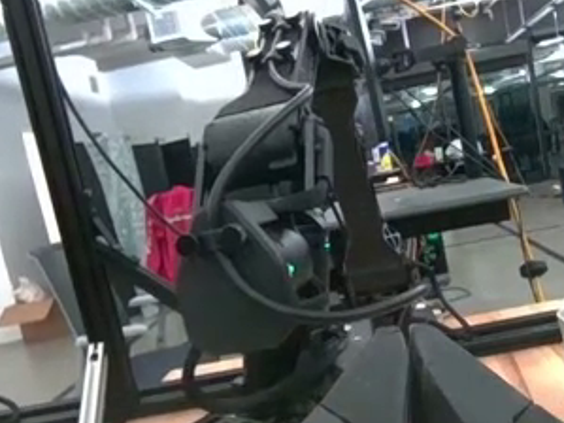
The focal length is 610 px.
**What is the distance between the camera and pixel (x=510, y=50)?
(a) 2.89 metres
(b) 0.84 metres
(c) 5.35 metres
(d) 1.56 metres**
c

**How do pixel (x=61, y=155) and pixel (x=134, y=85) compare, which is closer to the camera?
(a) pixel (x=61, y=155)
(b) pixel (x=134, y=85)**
a

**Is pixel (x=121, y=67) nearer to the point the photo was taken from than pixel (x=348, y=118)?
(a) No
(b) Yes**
a

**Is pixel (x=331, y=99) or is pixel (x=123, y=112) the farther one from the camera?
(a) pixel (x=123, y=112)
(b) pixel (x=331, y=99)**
a

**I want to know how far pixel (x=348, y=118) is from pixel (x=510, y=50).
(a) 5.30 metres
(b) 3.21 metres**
a

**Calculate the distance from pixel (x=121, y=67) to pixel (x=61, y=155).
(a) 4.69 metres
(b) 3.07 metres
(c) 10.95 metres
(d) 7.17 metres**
a

